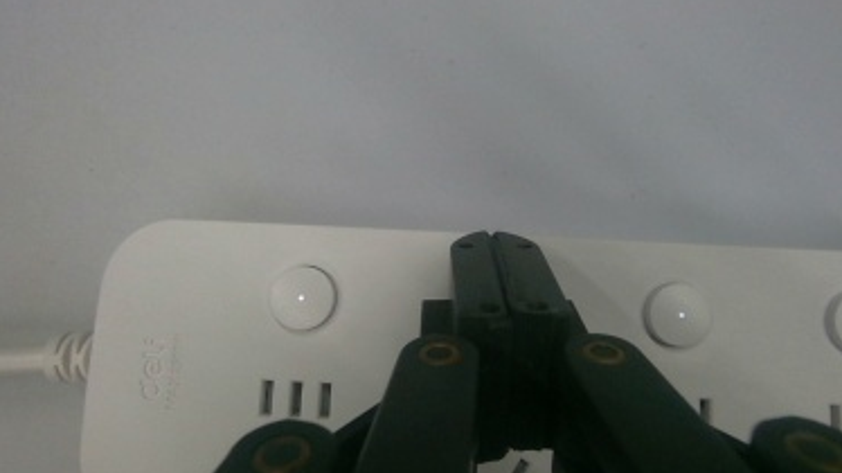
Width across the round button @ (302,291), please. Reply in plain English.
Answer: Roughly 14 mm.
If you measured straight from the power strip @ (260,318) to the round button @ (302,291) with a ruler, what would you get? Reply in plain English.
Answer: roughly 11 mm
